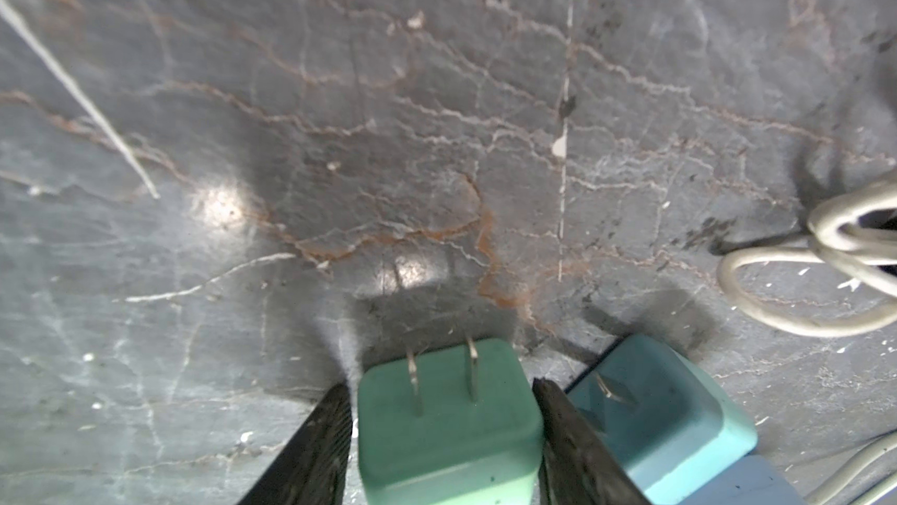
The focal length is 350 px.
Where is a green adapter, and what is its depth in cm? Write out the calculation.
Pixel: (451, 426)
Edge pixels: (358, 442), (542, 437)
Size in the image = √((542 - 358)² + (442 - 437)²) = 184 px
Actual size ≈ 3.8 cm
Depth = focal length × actual size / size in the image = 350 × 3.8 / 184 = 7.2 cm
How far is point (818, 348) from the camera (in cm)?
14.3
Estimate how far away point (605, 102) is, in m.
0.071
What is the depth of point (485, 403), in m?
0.076
